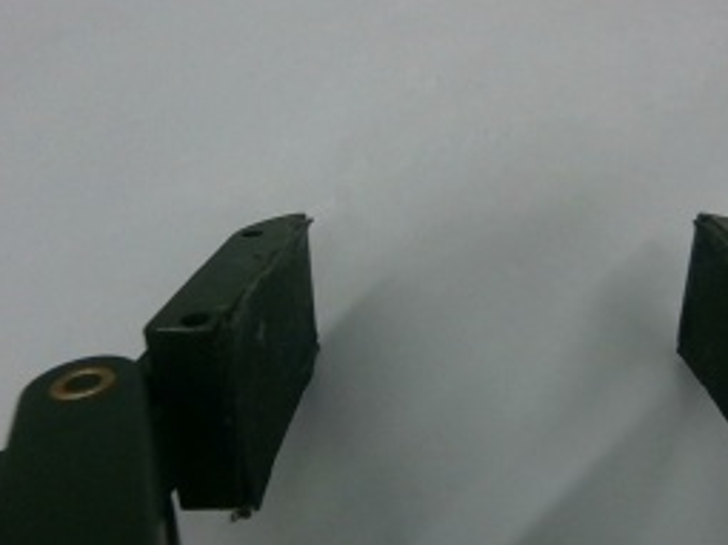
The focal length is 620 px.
(1) Determine the distance from the spot at (258, 146) to the spot at (620, 483).
(A) 0.060 m (B) 0.229 m (C) 0.117 m (D) 0.030 m
Solution: C
(2) From where this photo was taken, how far away is the spot at (375, 198)?
(A) 0.153 m (B) 0.253 m (C) 0.418 m
Solution: A
(3) Estimate depth: the spot at (620, 483).
(A) 0.066 m (B) 0.232 m (C) 0.434 m (D) 0.124 m
Solution: D
(4) Camera-to-spot at (580, 480) range?
(A) 0.054 m (B) 0.126 m (C) 0.083 m
Solution: B
(5) Looking at this photo, is the spot at (258, 146) farther from the camera than the spot at (726, 526)?
(A) Yes (B) No
Solution: A
(6) How distant is the spot at (366, 252) from the spot at (726, 526)?
(A) 0.201 m (B) 0.411 m (C) 0.099 m (D) 0.048 m
Solution: C
